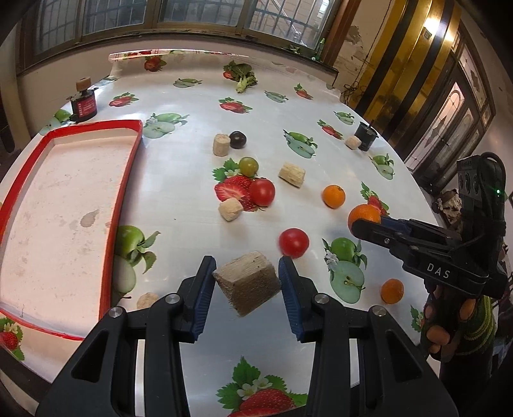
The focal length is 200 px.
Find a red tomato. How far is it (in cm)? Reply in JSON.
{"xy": [294, 242], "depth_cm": 19.5}
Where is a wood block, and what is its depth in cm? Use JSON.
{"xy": [248, 280], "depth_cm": 10.2}
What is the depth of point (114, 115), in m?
0.300
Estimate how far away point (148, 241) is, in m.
0.182
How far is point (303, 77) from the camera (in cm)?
60.4
